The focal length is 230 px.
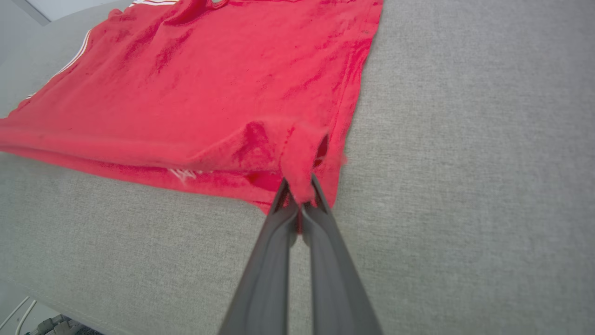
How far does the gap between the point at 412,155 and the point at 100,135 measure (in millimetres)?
299

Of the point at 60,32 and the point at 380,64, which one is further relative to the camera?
the point at 60,32

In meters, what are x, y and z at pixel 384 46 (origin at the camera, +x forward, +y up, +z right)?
(0.215, 0.114, 0.084)

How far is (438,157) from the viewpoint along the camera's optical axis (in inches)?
6.50

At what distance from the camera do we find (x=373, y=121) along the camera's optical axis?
0.184 meters

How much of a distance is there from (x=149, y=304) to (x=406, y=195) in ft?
0.703

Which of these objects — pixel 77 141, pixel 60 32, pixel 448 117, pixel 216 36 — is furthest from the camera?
pixel 60 32

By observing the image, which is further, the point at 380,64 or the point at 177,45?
the point at 177,45

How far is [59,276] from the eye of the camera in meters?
0.198

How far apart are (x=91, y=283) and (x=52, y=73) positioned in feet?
1.101

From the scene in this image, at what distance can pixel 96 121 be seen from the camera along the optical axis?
0.243 metres

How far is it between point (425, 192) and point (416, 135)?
4.5cm

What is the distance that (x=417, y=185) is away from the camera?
0.527 feet

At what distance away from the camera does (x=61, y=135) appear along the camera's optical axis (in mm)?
241

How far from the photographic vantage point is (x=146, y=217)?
193 mm

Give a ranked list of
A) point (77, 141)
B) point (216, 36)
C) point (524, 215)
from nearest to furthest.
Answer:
point (524, 215) < point (77, 141) < point (216, 36)

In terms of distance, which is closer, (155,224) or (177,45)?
(155,224)

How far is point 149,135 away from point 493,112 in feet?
0.984

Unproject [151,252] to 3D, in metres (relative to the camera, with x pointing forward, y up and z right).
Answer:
(0.185, -0.072, -0.120)

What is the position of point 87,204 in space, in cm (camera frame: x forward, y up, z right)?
(21.0, -3.7, -20.1)

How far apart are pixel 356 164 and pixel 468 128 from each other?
90mm

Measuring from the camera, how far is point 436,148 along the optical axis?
167 millimetres

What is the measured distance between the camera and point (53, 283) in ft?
0.646
